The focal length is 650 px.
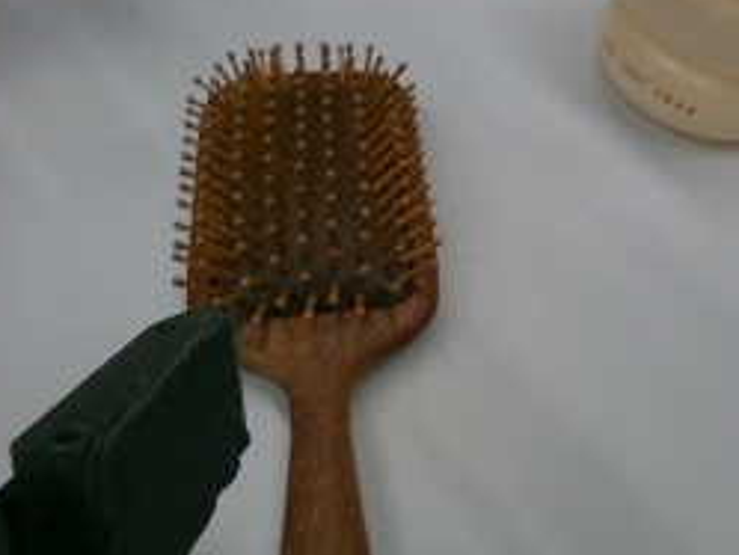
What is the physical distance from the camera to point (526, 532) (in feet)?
0.593

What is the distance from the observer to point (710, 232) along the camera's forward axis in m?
0.234

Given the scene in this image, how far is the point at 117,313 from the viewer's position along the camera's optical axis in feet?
0.755

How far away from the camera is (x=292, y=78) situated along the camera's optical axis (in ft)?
0.875

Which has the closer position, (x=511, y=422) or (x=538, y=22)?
(x=511, y=422)

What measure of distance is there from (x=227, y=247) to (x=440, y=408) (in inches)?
3.46

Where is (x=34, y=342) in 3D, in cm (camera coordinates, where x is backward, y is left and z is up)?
(-22.5, 10.9, -2.2)

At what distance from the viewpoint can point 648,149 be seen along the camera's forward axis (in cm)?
25.9

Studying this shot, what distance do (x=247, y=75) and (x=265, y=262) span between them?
9.3 centimetres

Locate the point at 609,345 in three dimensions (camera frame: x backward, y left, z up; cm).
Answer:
(-21.1, -8.2, -2.3)

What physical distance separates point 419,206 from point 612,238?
0.075 meters

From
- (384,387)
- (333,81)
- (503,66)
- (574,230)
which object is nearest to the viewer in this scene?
(384,387)

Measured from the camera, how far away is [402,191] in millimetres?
229

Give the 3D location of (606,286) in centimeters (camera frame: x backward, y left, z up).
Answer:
(-22.4, -8.5, -0.3)

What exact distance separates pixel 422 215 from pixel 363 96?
63 mm

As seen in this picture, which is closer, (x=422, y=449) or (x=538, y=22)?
(x=422, y=449)

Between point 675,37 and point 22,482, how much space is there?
0.810 ft

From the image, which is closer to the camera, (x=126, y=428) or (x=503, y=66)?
(x=126, y=428)

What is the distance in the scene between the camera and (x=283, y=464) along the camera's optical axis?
197mm

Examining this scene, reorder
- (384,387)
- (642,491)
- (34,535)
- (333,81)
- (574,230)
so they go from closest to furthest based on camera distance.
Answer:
(34,535) → (642,491) → (384,387) → (574,230) → (333,81)

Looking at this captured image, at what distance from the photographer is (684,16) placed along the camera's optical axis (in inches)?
8.75

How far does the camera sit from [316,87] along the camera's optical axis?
0.868 feet

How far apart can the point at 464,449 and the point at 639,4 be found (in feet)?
0.591
